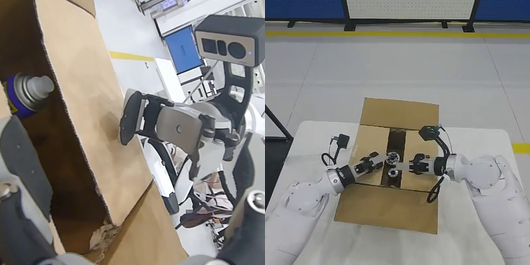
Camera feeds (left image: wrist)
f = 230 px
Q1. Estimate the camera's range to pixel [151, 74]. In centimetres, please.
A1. ~388.4 centimetres

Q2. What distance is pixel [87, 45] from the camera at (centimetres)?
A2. ~25.7 centimetres

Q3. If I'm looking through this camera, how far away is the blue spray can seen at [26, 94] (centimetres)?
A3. ~21.4 centimetres

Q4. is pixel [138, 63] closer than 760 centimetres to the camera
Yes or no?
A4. Yes

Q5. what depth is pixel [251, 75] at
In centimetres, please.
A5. ~23.8 centimetres

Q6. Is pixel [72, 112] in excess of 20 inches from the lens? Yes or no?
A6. No

